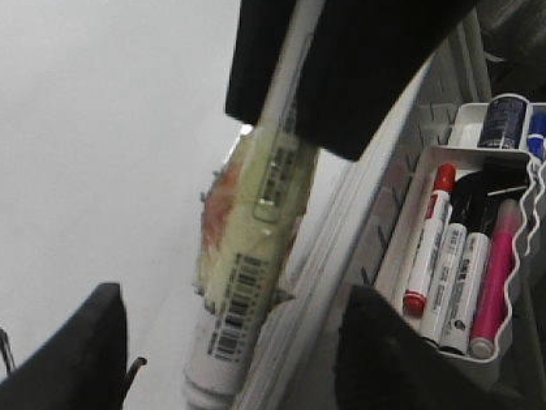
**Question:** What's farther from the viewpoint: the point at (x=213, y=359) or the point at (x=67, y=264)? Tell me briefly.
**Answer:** Probably the point at (x=67, y=264).

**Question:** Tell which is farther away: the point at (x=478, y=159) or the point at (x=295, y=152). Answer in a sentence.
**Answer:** The farther one is the point at (x=478, y=159).

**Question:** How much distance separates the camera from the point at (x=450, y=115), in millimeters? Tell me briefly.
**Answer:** About 629 millimetres.

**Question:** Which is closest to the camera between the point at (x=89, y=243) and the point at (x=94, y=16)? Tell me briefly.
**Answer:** the point at (x=89, y=243)

